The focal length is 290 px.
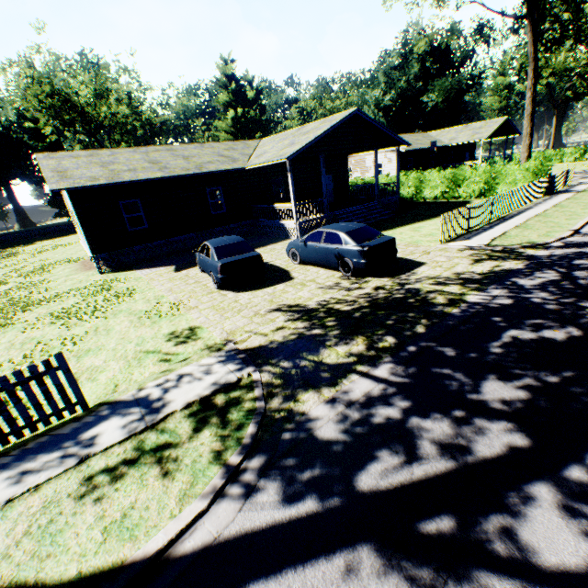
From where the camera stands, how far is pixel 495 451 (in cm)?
382

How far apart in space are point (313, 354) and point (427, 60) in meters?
64.0

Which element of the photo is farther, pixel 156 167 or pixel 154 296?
pixel 156 167

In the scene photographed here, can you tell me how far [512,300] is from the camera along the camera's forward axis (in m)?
7.38

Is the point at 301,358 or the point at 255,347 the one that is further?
the point at 255,347

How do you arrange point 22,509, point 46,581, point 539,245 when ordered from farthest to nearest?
1. point 539,245
2. point 22,509
3. point 46,581

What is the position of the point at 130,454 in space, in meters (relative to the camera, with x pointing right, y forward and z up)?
(-2.49, 4.46, -2.43)

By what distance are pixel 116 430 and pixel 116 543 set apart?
198 centimetres

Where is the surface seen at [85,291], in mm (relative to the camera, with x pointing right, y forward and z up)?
(-9484, 13398, 105)

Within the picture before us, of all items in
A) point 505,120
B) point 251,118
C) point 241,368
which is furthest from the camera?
point 251,118

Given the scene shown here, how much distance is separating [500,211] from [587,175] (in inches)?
775

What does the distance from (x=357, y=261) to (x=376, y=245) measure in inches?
31.0

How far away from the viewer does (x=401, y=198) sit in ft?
89.1

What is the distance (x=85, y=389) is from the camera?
6.37 meters

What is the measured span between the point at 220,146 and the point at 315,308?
1900 cm

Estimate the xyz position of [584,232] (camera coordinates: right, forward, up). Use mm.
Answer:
(11575, 11703, 2432)

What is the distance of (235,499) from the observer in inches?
145

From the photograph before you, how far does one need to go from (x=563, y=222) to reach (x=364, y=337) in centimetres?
1283

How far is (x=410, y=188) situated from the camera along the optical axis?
26078 mm

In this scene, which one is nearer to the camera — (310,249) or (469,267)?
(469,267)

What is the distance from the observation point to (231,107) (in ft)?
179

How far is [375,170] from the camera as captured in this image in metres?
20.5

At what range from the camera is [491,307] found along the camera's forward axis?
7227 mm
